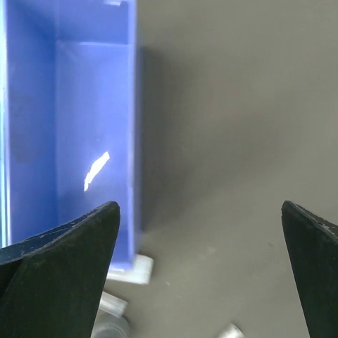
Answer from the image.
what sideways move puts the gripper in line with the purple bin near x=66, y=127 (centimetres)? 11.4 cm to the left
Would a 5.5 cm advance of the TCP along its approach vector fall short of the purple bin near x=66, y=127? Yes
